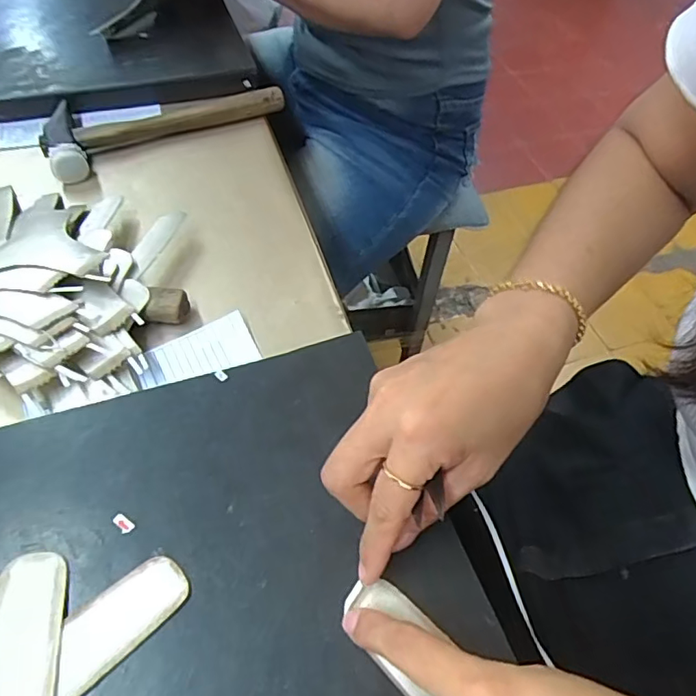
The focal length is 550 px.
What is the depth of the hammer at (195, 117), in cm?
50.8
